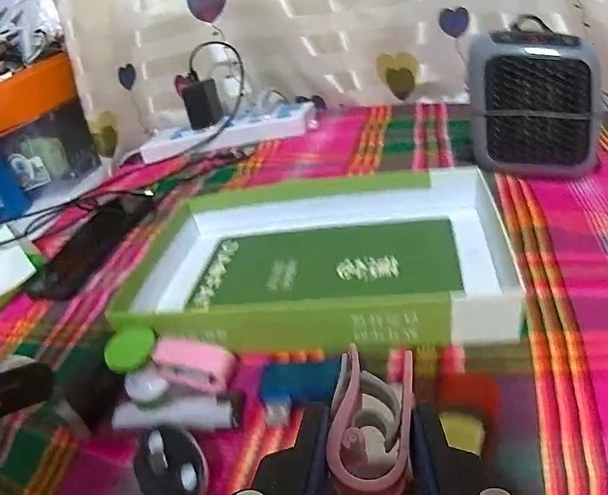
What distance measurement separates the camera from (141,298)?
0.288 m

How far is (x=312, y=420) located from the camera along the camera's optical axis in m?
0.104

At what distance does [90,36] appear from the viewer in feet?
1.832

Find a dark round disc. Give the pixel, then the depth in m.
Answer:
(173, 464), 0.174 m

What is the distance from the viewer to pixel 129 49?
25.01 inches

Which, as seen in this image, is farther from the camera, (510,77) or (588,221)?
(510,77)

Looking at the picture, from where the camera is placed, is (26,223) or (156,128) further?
(156,128)

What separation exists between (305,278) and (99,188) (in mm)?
441

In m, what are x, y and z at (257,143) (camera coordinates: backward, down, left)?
(-0.562, -0.135, 0.063)

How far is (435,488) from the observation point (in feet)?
0.247

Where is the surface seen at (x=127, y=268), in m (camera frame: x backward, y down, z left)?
(-0.367, 0.014, 0.156)

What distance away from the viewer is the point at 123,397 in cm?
23.8

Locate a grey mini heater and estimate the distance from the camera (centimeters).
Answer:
(536, 112), 31.6 centimeters

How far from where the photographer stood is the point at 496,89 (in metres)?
0.323

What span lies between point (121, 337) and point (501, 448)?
0.691 feet

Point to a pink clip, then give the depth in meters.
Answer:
(370, 435), 0.105 meters

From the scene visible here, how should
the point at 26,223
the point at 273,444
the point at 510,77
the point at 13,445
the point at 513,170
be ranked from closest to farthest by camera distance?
the point at 273,444, the point at 13,445, the point at 510,77, the point at 513,170, the point at 26,223

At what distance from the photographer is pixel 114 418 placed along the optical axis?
0.703 ft

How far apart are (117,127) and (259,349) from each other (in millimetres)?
556

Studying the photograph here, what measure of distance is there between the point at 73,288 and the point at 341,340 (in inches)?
10.22
